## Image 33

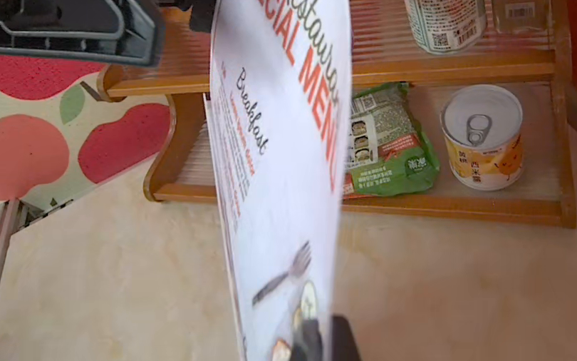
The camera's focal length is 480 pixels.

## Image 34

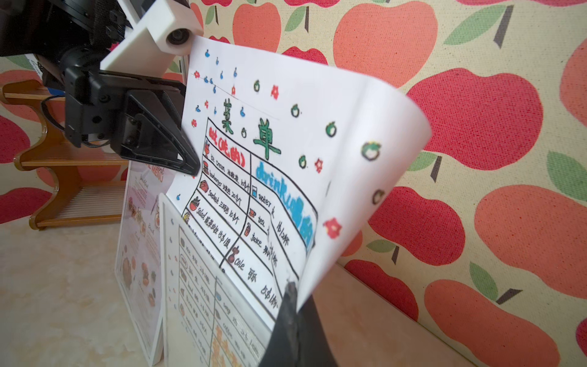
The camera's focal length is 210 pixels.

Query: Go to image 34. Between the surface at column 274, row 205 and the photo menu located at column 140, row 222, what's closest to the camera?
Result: The surface at column 274, row 205
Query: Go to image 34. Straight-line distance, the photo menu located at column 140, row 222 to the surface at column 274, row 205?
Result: 35 cm
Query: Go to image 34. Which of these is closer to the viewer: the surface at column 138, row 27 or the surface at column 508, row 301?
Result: The surface at column 138, row 27
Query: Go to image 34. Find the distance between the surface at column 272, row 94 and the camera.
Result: 13 cm
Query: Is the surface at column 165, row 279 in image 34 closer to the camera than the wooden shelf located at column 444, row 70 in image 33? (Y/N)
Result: Y
